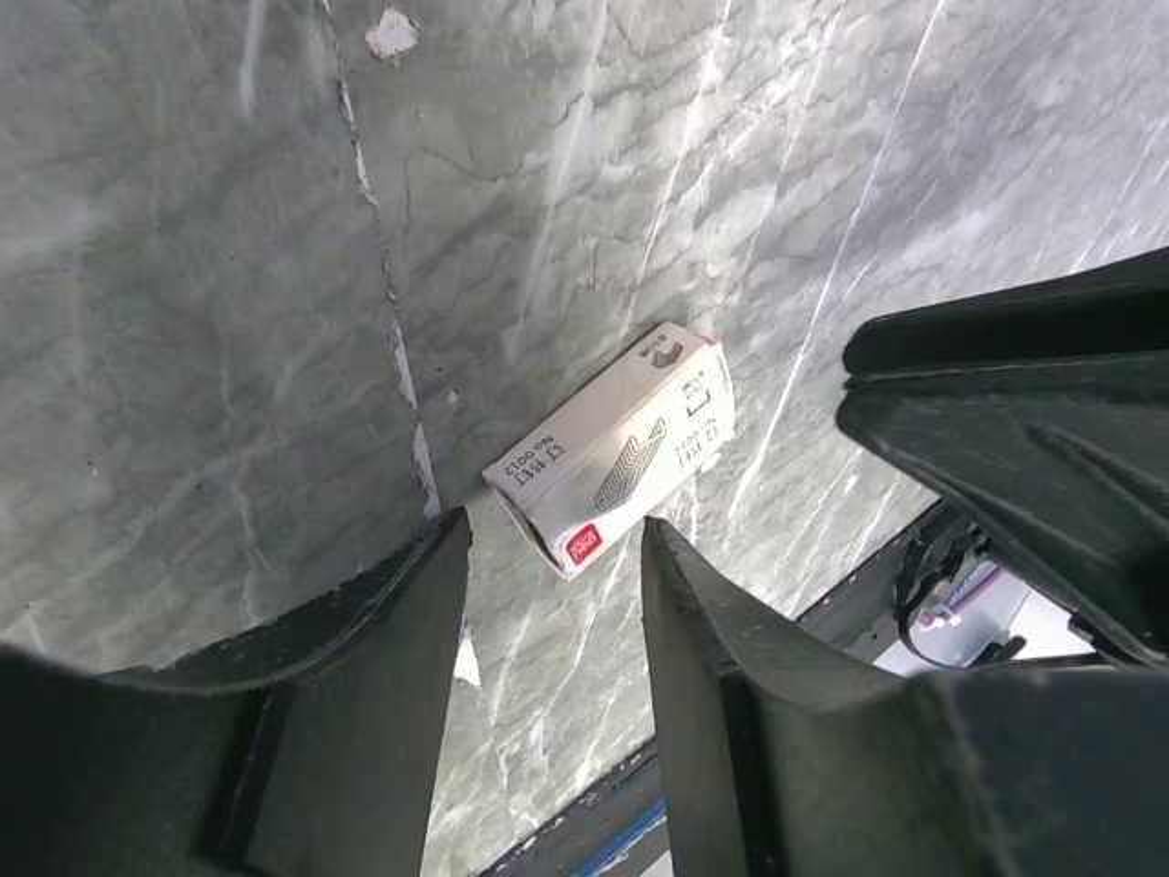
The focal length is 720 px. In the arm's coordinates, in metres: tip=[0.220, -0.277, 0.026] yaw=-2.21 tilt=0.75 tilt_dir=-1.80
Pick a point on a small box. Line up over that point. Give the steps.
Small box: at (612, 444)
Spot straight below the gripper: (552, 526)
Error right in the image ≈ 0.016 m
Error up in the image ≈ 0.013 m
Image right, in the arm's axes = (cos(yaw), sin(yaw)) = (cos(-2.21), sin(-2.21)) = (-0.597, -0.803)
Image up, in the arm's axes = (-sin(yaw), cos(yaw)) = (0.803, -0.597)
Move = error right × image right + error up × image up = 0.016 × (-0.597, -0.803) + 0.013 × (0.803, -0.597) = (0.001, -0.021) m
New position = tip + move = (0.220, -0.277) + (0.001, -0.021) = (0.221, -0.298) m
Length of the move = √(0.001² + (-0.021)²) = 0.021 m
Lined up to begin with (within 0.02 m)? 0.021 ≥ 0.02, so no
